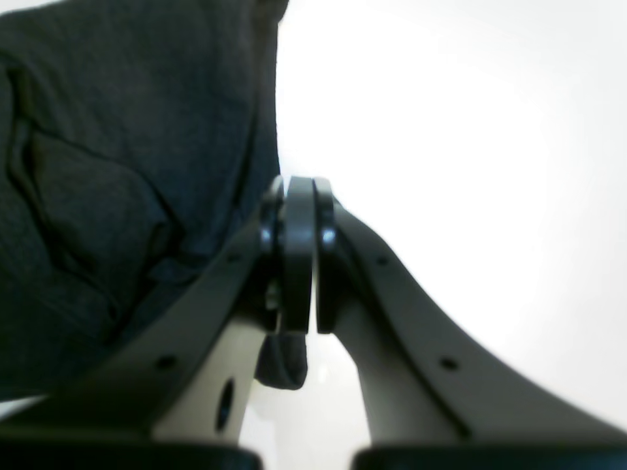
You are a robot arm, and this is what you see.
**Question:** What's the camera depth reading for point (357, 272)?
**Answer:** Approx. 8.4 cm

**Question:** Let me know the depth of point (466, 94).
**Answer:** Approx. 20.1 cm

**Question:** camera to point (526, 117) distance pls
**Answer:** Approx. 20.3 cm

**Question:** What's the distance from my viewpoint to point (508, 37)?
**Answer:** Approx. 20.0 cm

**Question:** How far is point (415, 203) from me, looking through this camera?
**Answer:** Approx. 20.5 cm

